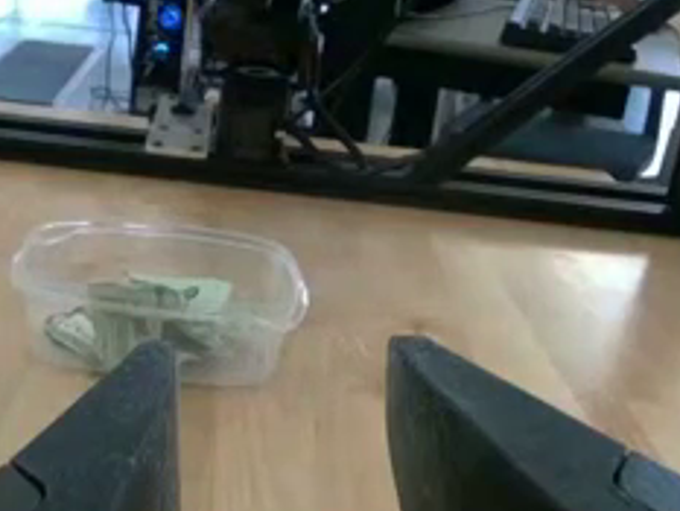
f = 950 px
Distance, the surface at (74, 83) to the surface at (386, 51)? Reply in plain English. The surface at (386, 51) lies at a distance from the surface at (74, 83) of about 102.9 in.
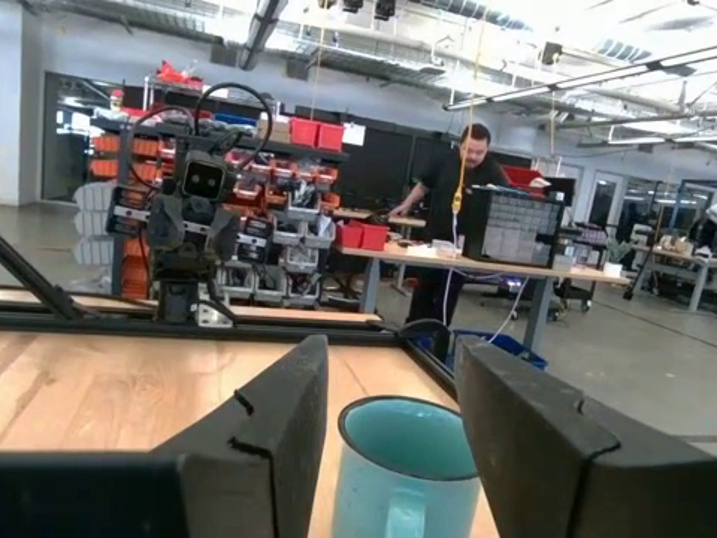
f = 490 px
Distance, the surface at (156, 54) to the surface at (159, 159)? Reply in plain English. The surface at (159, 159) lies at a distance from the surface at (156, 54) of about 136.3 in.
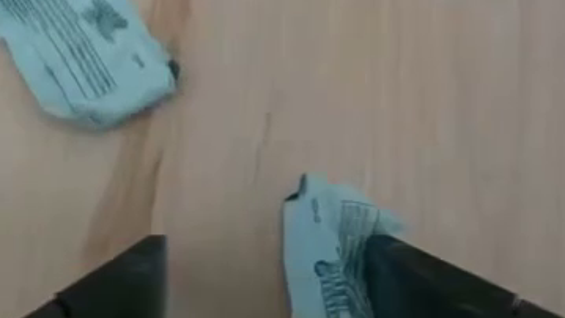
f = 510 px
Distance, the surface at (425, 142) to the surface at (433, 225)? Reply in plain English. The surface at (433, 225) lies at a distance from the surface at (425, 142) of about 0.8 in.
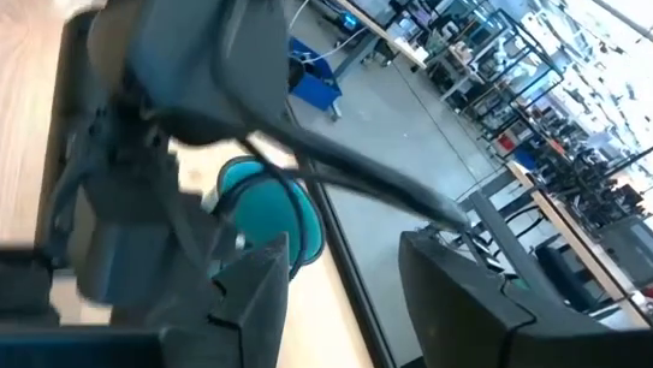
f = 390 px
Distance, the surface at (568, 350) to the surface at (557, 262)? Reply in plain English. The surface at (557, 262) lies at a distance from the surface at (568, 350) of about 114.2 in.
